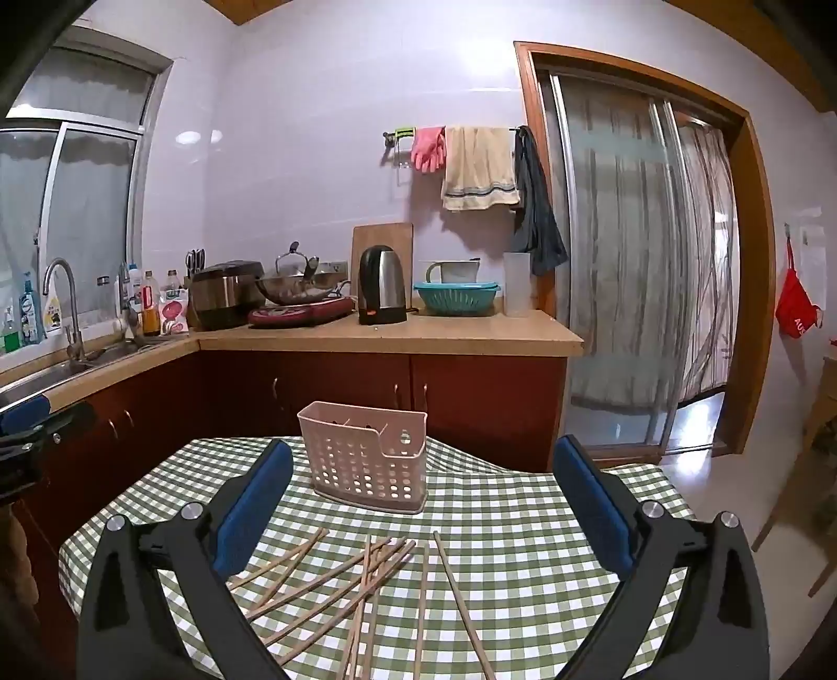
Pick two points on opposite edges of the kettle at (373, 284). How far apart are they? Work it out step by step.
True span ≈ 13.2 cm
Edges: (358, 286), (403, 282)
Span in the image = √((403 − 358)² + (286 − 282)²) = 45 px
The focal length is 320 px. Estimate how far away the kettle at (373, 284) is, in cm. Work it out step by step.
Distance = focal length × true span / span in the image = 320 × 13.2 / 45 = 93.9 cm
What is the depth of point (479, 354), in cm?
70.8
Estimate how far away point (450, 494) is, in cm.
46.8
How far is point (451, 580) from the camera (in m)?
0.305
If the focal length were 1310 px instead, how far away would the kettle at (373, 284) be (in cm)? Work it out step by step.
Distance = focal length × true span / span in the image = 1310 × 13.2 / 45 = 384.3 cm
